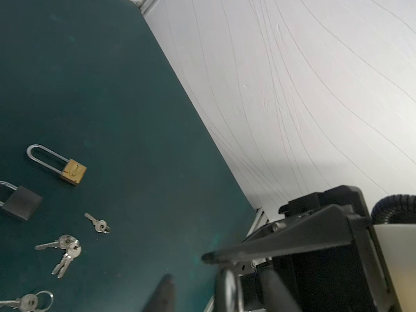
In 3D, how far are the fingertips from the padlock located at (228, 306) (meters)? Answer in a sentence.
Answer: The padlock located at (228, 306) sits 0.017 m from the gripper's fingertips.
